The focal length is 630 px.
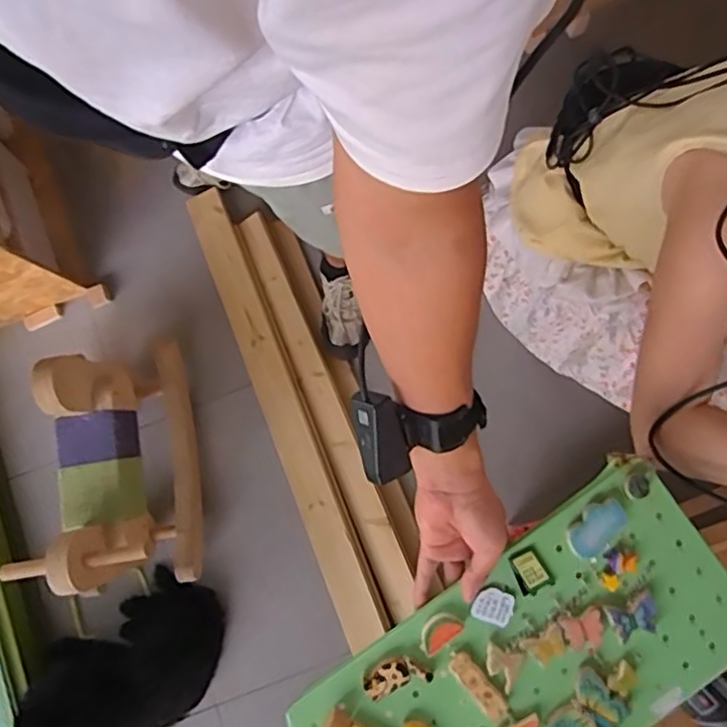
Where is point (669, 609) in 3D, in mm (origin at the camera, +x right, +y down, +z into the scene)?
(277, 222, 575)

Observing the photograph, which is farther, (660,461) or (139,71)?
(660,461)

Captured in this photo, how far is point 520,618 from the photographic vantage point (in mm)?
572

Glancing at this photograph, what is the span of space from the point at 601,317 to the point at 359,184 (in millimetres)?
755

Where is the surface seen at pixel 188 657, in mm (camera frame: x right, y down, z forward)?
(-365, 612, 1361)

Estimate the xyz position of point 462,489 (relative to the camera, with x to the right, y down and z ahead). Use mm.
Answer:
(83, 103, 529)

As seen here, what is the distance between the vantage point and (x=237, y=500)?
1.401 m

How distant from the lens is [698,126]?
0.643 m

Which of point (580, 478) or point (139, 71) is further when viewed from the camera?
point (580, 478)

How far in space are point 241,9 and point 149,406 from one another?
120.4cm

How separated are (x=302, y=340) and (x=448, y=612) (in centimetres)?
90.4

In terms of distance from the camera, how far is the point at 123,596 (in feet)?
4.656

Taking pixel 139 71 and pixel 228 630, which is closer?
pixel 139 71

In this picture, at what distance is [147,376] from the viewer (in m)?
1.423

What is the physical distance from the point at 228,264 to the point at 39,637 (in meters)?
0.877

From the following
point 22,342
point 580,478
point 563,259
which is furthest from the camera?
point 22,342

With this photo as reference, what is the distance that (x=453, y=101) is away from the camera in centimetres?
23.5

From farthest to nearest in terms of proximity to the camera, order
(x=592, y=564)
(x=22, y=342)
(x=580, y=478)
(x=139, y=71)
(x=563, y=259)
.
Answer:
(x=22, y=342), (x=580, y=478), (x=563, y=259), (x=592, y=564), (x=139, y=71)

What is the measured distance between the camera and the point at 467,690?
568 mm

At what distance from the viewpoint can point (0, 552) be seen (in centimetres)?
137.7

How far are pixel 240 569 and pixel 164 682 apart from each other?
0.264 m

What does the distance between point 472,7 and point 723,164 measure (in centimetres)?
51.8

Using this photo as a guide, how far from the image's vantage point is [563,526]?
57.2cm
